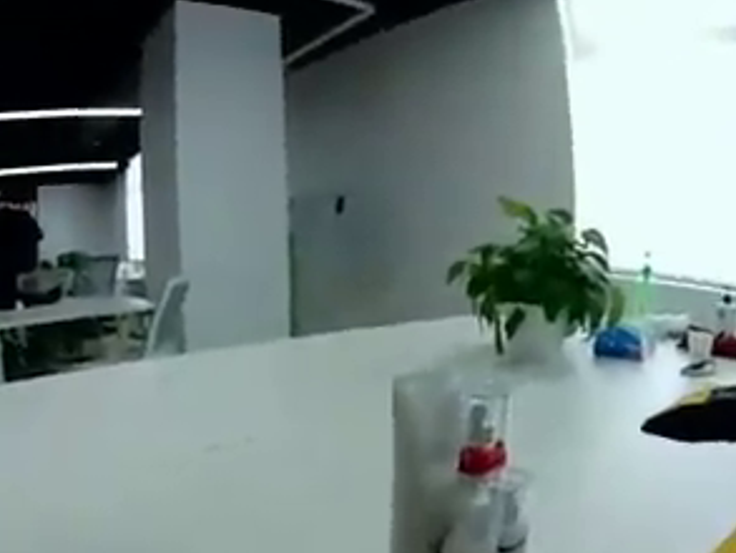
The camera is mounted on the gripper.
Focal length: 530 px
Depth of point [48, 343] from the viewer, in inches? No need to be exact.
118 inches.
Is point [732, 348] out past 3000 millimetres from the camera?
no
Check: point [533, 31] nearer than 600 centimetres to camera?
yes
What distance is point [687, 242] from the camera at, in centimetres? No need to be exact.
221 centimetres, roughly.
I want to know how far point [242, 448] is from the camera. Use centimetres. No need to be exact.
That's 64 centimetres.
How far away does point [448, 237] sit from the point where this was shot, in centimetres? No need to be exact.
Roughly 320 centimetres from the viewpoint.
